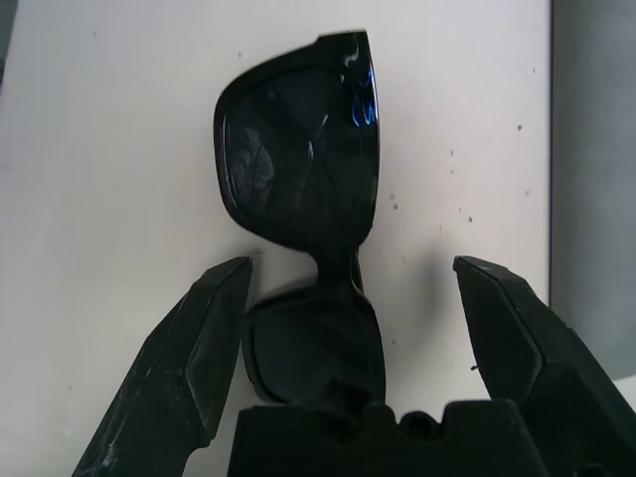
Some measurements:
**the point at (601,130) further than 30 centimetres from cam**
no

**Between the point at (510,161) and the point at (124,337), how far is it?**
about 16.6 centimetres

**the depth at the point at (225,181)?**
about 13.3 centimetres

**Need depth of the point at (260,136) from the camera.**
about 12.8 centimetres

**How far is the point at (423,315) from where the picture was taken?**
about 17.2 centimetres

